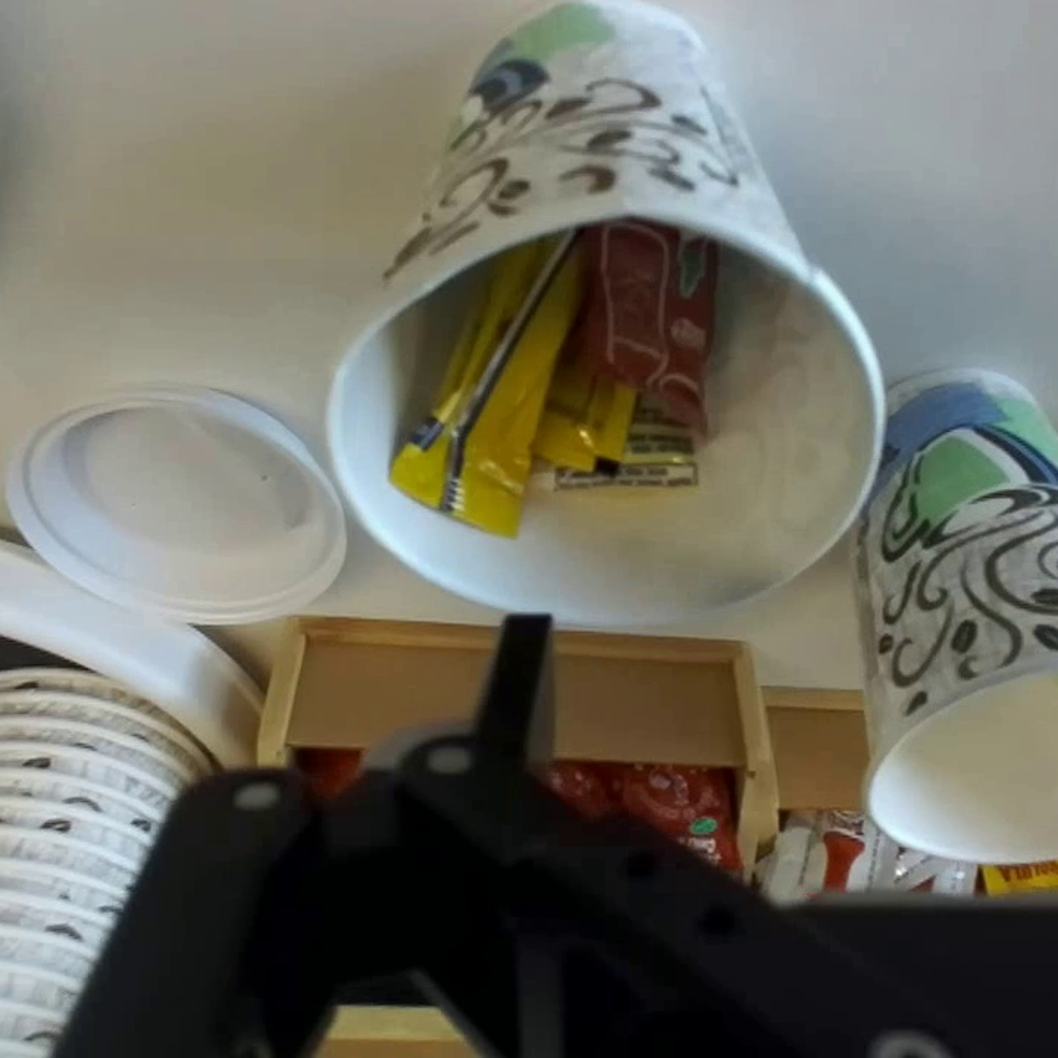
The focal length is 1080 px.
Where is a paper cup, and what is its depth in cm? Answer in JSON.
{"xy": [1011, 600], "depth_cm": 22.8}
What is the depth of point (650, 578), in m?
0.206
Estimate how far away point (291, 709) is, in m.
0.348
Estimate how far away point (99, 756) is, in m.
0.334
